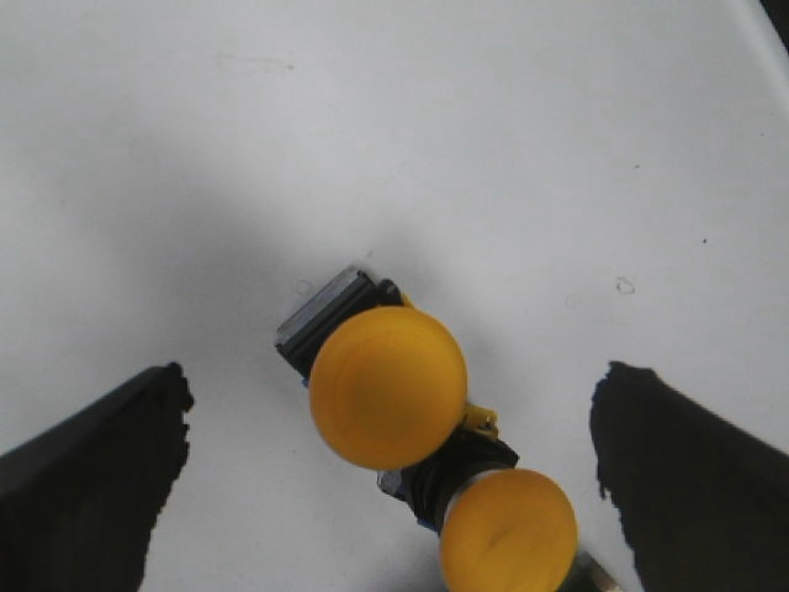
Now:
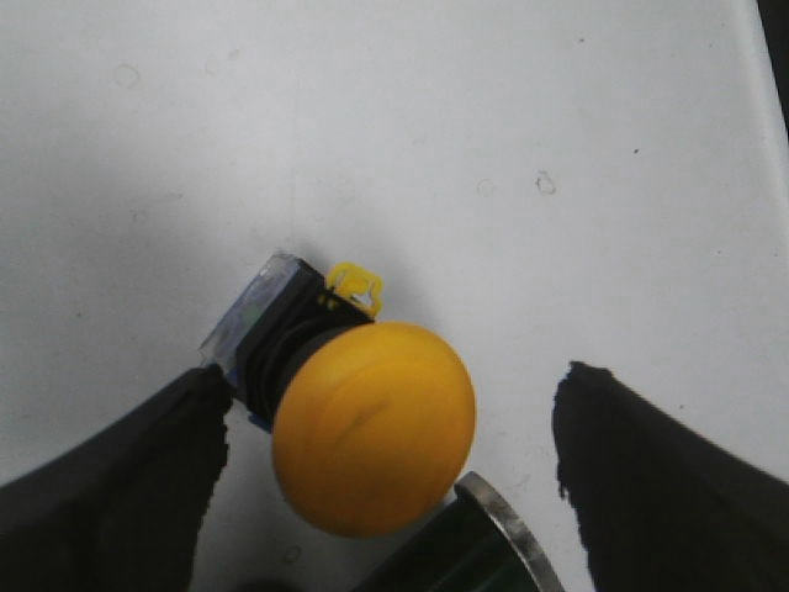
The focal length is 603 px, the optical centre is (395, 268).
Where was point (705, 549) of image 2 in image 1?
on the gripper
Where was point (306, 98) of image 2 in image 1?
[423, 270]
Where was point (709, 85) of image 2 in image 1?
[769, 168]
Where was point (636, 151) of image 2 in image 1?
[704, 241]
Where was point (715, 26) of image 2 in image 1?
[766, 118]
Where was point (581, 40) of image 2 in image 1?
[637, 167]
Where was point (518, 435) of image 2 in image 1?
hidden
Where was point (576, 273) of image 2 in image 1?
[667, 353]
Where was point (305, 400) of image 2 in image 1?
[456, 528]
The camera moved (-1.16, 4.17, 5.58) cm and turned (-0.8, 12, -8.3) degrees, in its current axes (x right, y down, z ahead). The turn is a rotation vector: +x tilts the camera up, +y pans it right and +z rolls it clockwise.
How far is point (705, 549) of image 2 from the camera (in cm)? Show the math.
Match in image 1: it moves with the camera, so can't triangulate
Depth by eye: about 7.3 cm
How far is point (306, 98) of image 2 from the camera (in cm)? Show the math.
Match in image 1: (423, 270)
Lens distortion: small
Corrected for the turn = (423, 270) rotated by (0.8, -12, 8.3) degrees = (296, 256)
Parallax in y = 256 - 98 = 158 px
Pixels from centre = 256 - 268 = -12 px
Depth = (focal length * move down - pixels from centre * move ahead) / parallax = (603 * 4.17 - (-12) * 5.58) / 158 = (2514.51 - (-66.96)) / 158 = 2581.47 / 158 = 16.3 cm
